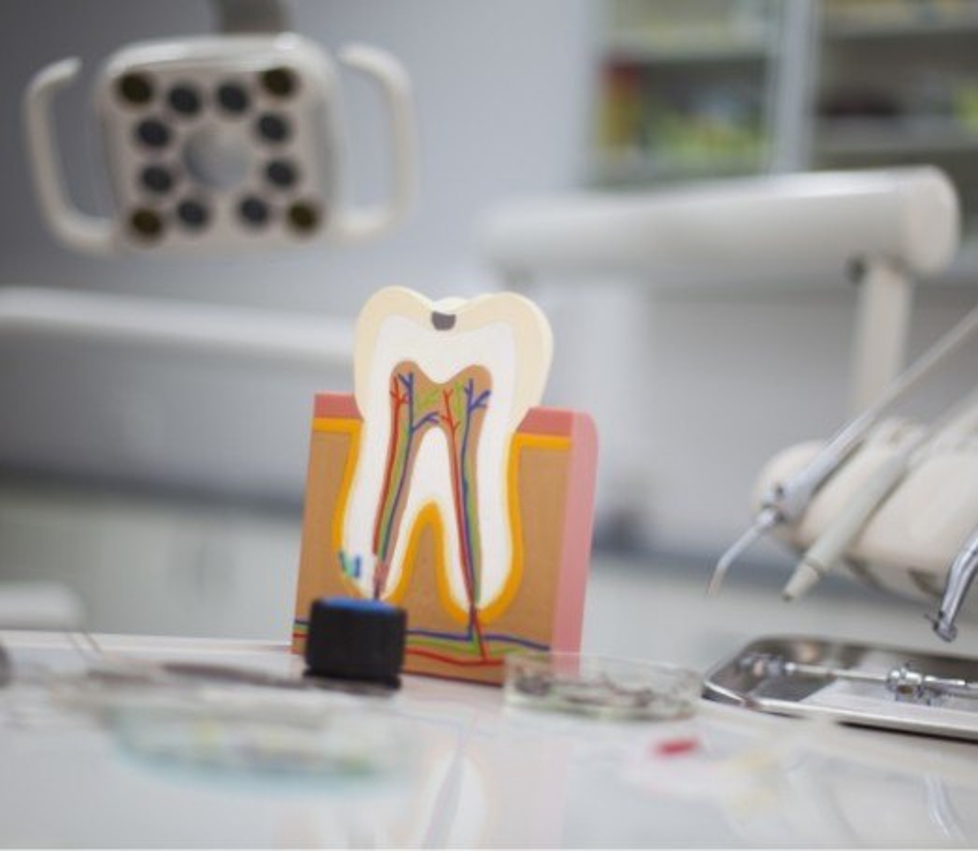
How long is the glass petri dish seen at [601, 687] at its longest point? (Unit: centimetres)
Maybe 8.6 centimetres.
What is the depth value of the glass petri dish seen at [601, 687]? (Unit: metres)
I'd estimate 1.043 metres.
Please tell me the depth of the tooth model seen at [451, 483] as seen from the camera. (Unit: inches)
Estimated at 44.5 inches.
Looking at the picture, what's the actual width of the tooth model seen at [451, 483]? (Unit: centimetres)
13.9 centimetres wide.
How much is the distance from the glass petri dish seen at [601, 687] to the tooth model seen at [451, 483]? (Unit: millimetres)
Somewhere around 141 millimetres.
